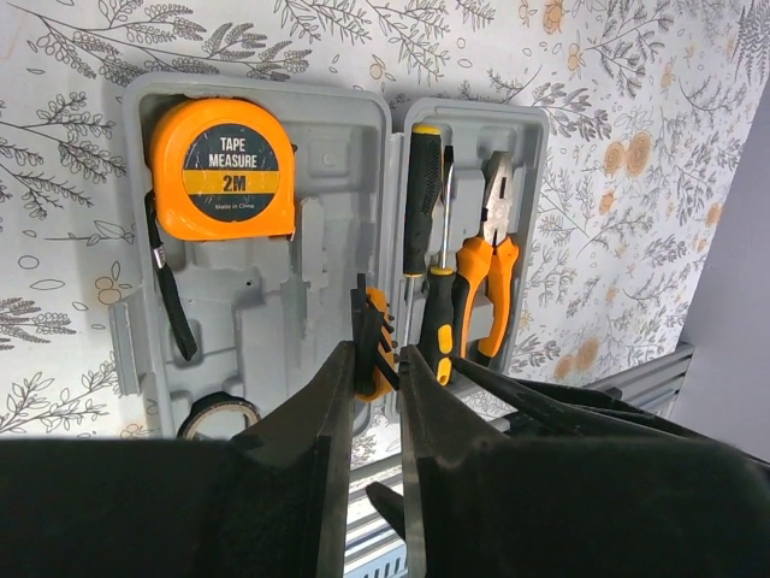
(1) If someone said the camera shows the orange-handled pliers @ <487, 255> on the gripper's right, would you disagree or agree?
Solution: Agree
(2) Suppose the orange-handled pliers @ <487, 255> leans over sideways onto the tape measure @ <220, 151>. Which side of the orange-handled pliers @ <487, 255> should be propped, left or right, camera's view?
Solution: Left
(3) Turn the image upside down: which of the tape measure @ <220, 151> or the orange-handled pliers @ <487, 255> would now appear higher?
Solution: The orange-handled pliers
